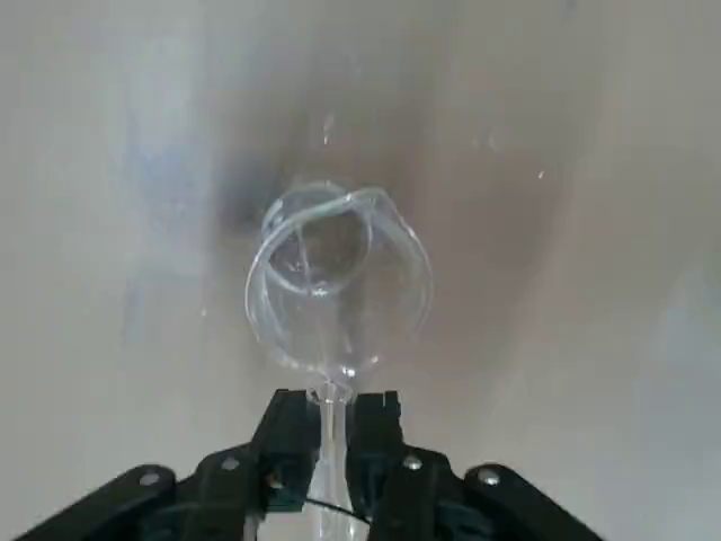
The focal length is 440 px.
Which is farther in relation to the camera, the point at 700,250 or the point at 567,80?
the point at 700,250

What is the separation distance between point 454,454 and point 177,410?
0.701 feet

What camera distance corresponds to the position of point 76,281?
24.6 centimetres

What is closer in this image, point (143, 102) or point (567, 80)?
point (143, 102)

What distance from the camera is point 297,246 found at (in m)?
0.267

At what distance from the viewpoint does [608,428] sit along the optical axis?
0.381 meters

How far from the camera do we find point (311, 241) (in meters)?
0.267

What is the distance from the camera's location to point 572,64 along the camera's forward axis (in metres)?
0.266

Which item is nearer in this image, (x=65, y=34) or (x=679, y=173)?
(x=65, y=34)

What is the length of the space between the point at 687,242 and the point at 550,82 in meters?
0.176

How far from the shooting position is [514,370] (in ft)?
1.099

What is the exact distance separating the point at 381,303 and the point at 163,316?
0.136m

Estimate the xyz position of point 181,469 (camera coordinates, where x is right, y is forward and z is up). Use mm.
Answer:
(-127, 301, -135)

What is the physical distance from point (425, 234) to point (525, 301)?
0.096 metres

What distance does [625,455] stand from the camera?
39.8 cm

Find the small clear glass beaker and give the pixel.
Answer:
(338, 276)

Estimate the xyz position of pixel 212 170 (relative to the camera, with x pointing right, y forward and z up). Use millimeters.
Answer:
(-85, 242, 58)

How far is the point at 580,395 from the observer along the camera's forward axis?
360 millimetres
